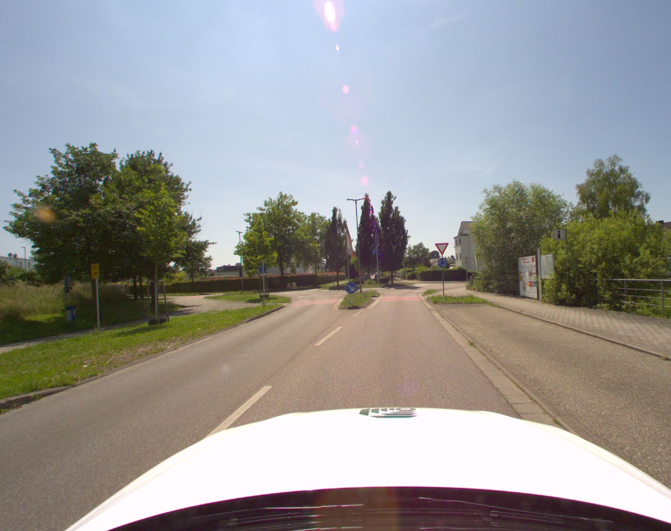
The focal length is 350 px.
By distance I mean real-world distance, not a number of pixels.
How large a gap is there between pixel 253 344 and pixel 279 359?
7.89 feet

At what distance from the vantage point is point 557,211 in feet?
61.4

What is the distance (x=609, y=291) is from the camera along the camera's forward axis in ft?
33.0

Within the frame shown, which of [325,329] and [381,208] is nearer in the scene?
[325,329]

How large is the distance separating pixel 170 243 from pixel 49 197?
28.7 ft

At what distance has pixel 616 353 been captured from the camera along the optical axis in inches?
212

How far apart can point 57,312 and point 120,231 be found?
7272mm

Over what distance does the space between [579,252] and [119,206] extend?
22.6 m

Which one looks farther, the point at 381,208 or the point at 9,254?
the point at 9,254

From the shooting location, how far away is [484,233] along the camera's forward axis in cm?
2035

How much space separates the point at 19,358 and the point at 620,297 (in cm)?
1808

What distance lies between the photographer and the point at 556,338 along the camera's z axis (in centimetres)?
702

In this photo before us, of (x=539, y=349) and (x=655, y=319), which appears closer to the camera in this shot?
(x=539, y=349)

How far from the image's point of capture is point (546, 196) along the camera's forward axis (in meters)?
18.8

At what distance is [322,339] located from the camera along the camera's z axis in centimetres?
875

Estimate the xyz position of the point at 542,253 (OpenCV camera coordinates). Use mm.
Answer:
(9383, -539, 14518)

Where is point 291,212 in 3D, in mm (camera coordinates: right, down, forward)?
(-6354, -8047, 55652)

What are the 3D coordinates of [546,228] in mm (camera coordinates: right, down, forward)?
(11486, -2012, 17444)

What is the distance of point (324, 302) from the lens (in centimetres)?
2402

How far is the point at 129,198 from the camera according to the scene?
24424mm

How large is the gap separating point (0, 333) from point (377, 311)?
1797 centimetres

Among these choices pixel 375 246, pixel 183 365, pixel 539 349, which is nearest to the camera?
pixel 539 349

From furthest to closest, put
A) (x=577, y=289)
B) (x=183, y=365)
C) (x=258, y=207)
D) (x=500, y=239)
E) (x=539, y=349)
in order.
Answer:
1. (x=258, y=207)
2. (x=500, y=239)
3. (x=577, y=289)
4. (x=183, y=365)
5. (x=539, y=349)
